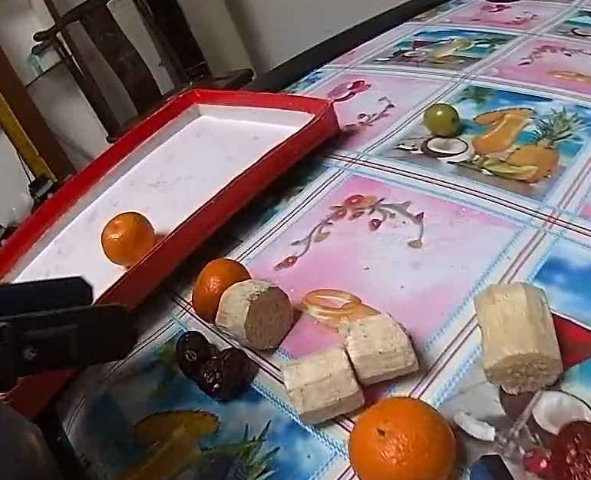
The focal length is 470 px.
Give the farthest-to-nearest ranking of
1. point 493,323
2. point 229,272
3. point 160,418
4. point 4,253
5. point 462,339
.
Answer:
1. point 4,253
2. point 229,272
3. point 160,418
4. point 462,339
5. point 493,323

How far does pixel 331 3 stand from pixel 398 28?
136.5cm

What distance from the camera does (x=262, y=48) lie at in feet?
7.18

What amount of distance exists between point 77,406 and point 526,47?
0.50 metres

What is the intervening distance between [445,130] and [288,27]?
6.212ft

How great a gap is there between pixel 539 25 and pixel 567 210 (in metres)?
0.36

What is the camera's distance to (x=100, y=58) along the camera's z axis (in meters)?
1.66

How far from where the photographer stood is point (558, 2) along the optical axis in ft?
1.73

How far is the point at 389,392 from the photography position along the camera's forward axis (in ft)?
0.60

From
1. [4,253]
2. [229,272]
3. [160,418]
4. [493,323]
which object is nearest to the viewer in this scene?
[493,323]

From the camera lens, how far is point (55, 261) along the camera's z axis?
0.37 metres

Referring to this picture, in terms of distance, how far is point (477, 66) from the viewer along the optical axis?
403 millimetres

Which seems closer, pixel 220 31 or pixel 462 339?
pixel 462 339

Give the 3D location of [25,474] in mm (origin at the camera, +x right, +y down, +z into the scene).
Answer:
(-162, 122, 216)

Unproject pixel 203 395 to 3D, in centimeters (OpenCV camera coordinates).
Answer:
(-4.6, 7.3, 21.6)

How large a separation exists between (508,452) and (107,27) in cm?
186.9

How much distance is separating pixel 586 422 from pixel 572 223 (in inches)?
4.92

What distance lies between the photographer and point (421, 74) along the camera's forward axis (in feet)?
1.37

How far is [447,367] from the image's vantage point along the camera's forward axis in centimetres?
18.3

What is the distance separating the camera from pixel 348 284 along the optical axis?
24.1 centimetres

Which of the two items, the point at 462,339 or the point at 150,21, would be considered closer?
the point at 462,339

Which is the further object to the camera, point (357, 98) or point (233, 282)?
point (357, 98)

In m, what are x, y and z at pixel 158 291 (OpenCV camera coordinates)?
(-0.088, 0.030, 0.294)
